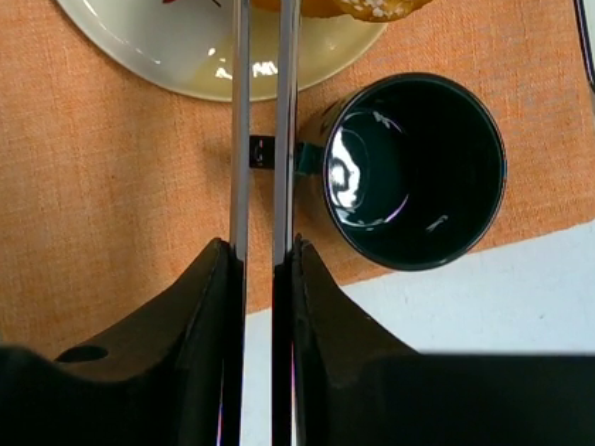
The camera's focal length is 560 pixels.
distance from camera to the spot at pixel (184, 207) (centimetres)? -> Around 30.5 centimetres
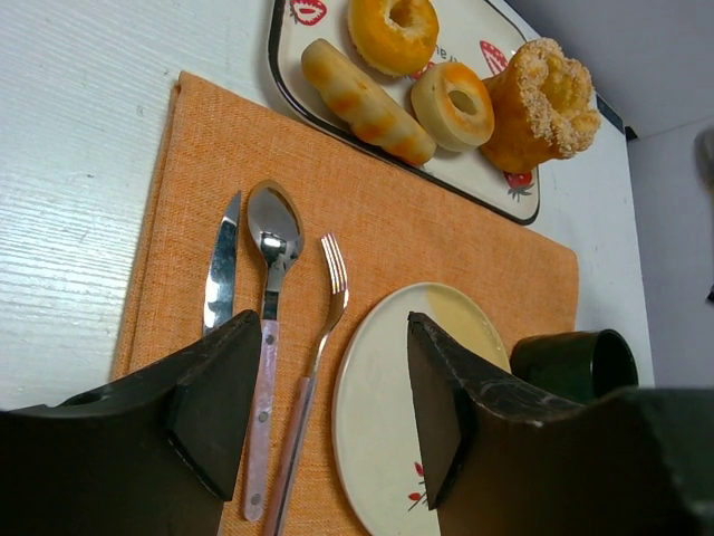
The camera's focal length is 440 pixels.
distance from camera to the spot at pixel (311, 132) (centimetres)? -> Around 31.8 centimetres
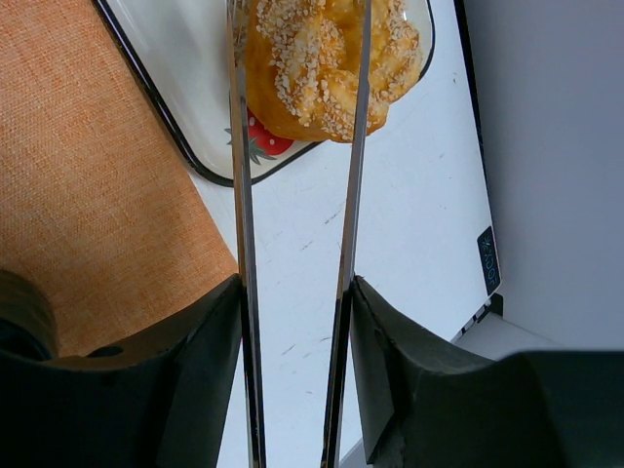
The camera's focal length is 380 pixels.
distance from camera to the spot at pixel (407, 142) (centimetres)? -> Around 39.8 centimetres
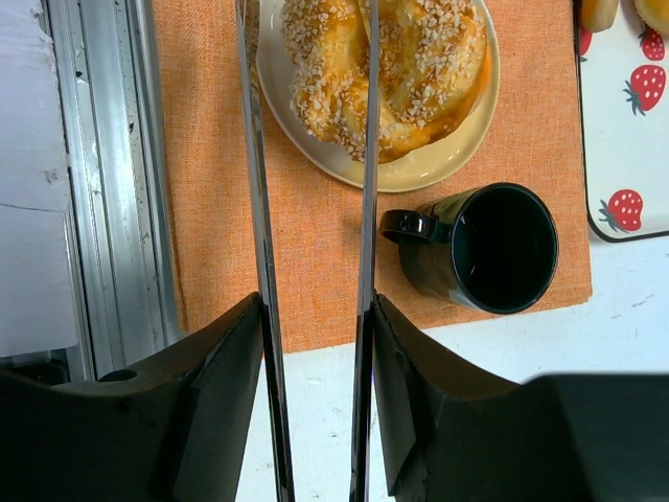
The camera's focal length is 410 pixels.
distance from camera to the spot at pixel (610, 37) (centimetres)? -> Around 41.1 centimetres
